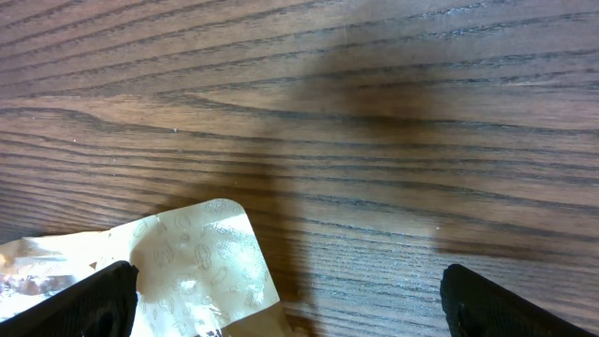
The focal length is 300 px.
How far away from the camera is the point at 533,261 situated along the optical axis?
9.9 cm

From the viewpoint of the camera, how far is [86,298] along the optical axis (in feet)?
0.24

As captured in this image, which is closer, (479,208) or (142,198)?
(479,208)

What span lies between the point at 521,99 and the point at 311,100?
64 millimetres

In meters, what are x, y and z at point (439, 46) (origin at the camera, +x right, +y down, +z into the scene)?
(0.043, -0.036, 0.091)

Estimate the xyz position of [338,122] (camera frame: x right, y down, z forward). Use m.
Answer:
(0.014, -0.016, 0.105)

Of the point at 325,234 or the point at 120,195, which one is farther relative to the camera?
the point at 120,195

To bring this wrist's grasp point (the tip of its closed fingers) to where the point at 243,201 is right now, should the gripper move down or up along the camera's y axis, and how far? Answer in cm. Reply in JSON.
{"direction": "up", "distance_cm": 2.1}

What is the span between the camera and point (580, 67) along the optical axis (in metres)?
0.08

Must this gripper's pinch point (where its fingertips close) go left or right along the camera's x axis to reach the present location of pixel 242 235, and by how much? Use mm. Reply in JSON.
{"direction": "left", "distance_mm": 18}

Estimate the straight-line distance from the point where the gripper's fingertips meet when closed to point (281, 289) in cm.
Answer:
4.2

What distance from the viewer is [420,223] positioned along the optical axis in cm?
10.6

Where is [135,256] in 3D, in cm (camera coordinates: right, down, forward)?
(-5.6, 3.1, 10.4)

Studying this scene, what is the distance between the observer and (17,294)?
0.16 m

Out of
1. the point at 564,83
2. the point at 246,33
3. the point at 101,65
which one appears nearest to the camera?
the point at 564,83

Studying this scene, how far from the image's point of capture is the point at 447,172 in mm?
100

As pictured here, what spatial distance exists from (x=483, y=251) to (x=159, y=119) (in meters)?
0.13

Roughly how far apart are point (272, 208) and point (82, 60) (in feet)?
0.34

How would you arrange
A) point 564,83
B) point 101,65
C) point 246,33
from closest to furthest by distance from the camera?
point 564,83 < point 246,33 < point 101,65

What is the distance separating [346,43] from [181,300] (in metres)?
0.10

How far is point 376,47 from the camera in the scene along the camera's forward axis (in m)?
0.10

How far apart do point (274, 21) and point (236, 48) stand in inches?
0.67

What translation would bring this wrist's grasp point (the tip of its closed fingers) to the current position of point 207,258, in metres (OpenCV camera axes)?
(-0.030, -0.004, 0.008)

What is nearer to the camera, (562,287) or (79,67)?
(562,287)

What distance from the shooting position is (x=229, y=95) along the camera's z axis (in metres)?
0.11

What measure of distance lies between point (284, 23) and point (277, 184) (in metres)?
0.06

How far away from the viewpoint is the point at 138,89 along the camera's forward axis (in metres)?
0.13
